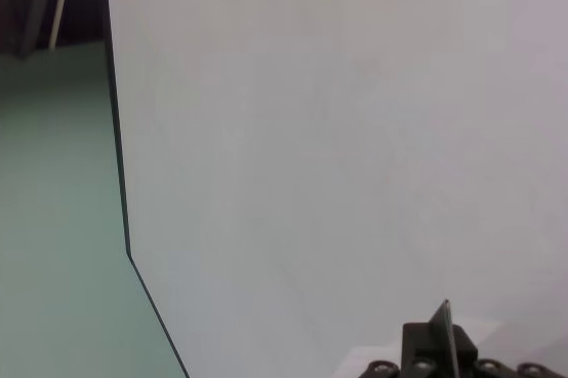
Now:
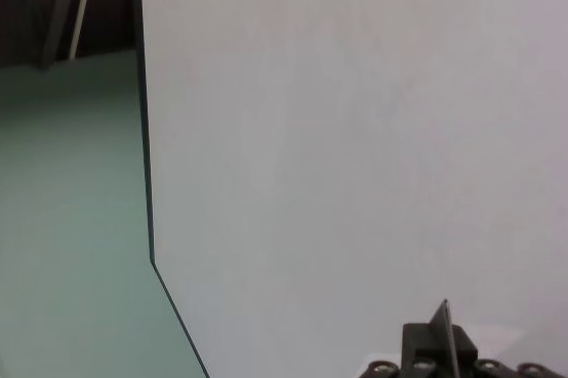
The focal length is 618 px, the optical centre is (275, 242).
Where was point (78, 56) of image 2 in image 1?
[58, 45]
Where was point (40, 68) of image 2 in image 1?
[20, 57]
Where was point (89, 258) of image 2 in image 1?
[70, 251]
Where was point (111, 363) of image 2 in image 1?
[92, 357]
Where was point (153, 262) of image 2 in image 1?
[129, 255]
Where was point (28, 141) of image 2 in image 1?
[7, 132]
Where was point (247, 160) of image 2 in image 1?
[213, 145]
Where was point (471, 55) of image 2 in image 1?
[433, 20]
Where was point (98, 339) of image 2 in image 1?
[80, 333]
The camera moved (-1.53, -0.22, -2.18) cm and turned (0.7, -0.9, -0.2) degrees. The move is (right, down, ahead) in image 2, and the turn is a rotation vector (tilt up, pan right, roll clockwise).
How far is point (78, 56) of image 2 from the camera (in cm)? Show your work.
Match in image 1: (58, 45)
Lens distortion: small
With the camera's turn undone = (58, 45) rotated by (-0.7, 0.9, 0.2) degrees = (70, 54)
Parallax in x = 70 - 78 = -8 px, too small to triangulate
Depth ~ 210.7 cm
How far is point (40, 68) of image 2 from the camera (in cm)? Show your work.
Match in image 1: (20, 57)
Lens distortion: small
With the camera's turn undone = (20, 57) rotated by (-0.7, 0.9, 0.2) degrees = (33, 65)
Parallax in x = 33 - 40 = -7 px, too small to triangulate
Depth ~ 202.7 cm
